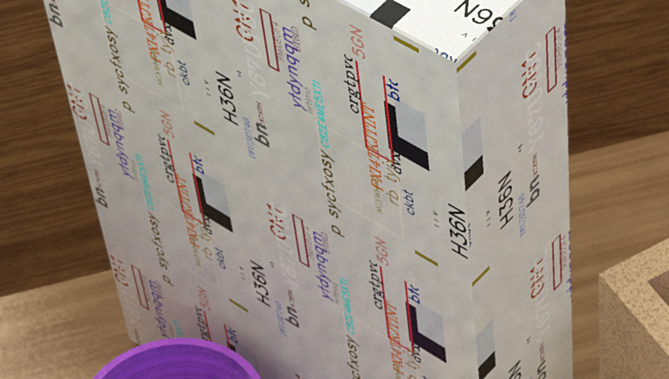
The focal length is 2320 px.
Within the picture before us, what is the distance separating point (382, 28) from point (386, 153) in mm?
59

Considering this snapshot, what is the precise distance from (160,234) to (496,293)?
0.566ft

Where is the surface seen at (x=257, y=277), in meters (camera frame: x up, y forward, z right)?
(-0.033, 0.862, -0.029)

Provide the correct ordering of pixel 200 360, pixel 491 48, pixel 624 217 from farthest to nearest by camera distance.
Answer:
pixel 624 217 > pixel 200 360 > pixel 491 48

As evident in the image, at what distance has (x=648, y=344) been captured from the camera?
82.0cm

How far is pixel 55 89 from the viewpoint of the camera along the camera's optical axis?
3.819ft

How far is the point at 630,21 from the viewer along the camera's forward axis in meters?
1.231

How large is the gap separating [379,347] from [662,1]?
45.2 centimetres

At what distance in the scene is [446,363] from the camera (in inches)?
31.64

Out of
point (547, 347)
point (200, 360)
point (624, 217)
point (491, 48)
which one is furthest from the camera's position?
point (624, 217)

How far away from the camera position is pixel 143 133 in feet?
2.785

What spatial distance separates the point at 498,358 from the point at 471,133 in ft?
0.396

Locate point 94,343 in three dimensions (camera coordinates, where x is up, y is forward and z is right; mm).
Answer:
(-66, 986, -102)

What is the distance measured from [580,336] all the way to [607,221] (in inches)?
2.51

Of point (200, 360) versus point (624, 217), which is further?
point (624, 217)

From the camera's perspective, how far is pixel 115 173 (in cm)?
88.8

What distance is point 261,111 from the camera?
77.8 cm

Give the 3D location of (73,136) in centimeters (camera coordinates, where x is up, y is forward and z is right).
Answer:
(2.7, 119.1, -13.4)

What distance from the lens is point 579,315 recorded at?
97.3cm

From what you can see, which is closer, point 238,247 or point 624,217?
point 238,247

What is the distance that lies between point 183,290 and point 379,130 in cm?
20.4

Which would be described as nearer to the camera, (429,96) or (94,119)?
(429,96)

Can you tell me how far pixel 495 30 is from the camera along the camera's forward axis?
0.689m
